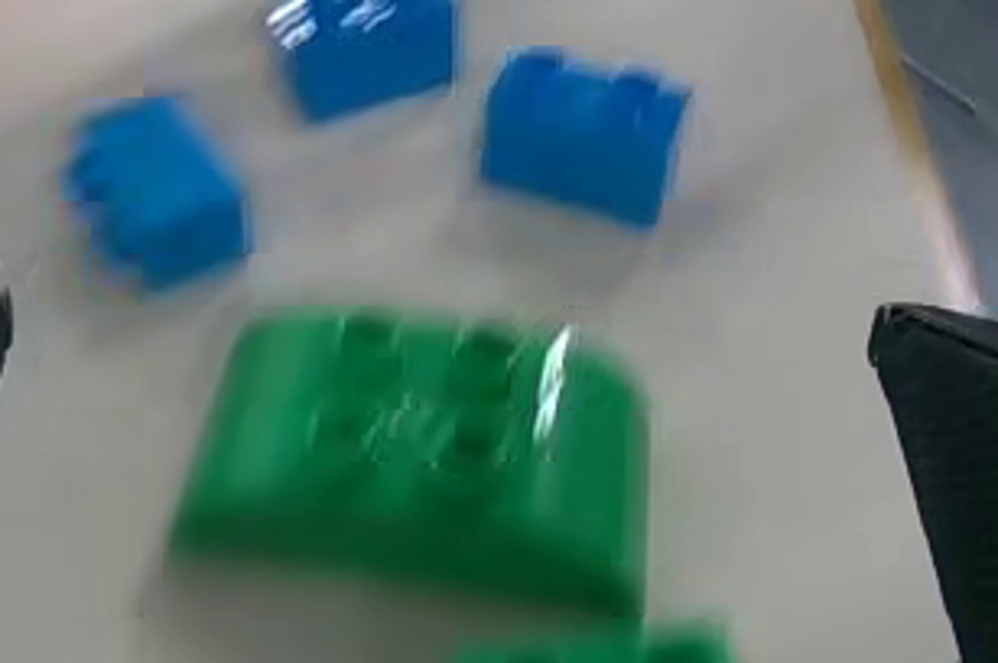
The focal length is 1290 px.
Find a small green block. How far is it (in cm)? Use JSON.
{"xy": [420, 450], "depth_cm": 16.8}
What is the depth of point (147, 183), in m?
0.216
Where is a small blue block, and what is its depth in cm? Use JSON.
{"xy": [580, 138], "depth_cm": 21.8}
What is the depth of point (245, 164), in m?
0.243
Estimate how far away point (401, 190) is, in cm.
23.6
